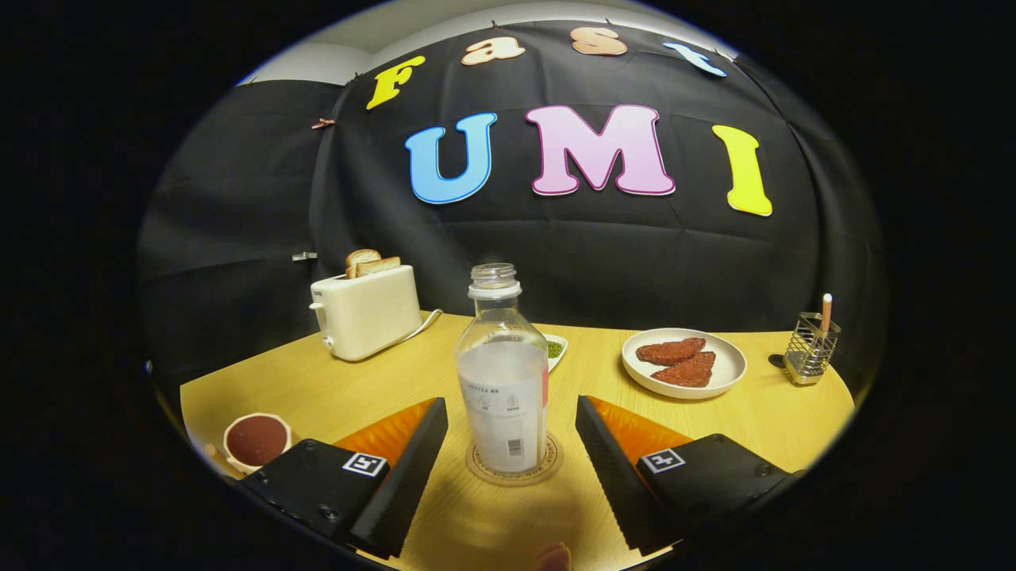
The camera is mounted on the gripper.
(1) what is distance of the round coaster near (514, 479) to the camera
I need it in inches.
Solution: 6.1 inches.
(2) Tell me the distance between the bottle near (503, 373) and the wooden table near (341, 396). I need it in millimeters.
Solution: 325 millimeters.
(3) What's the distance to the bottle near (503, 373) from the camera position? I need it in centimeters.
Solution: 12.8 centimeters.
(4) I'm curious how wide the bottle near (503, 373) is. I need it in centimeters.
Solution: 5.1 centimeters.
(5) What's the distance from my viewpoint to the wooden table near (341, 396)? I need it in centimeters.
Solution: 29.3 centimeters.
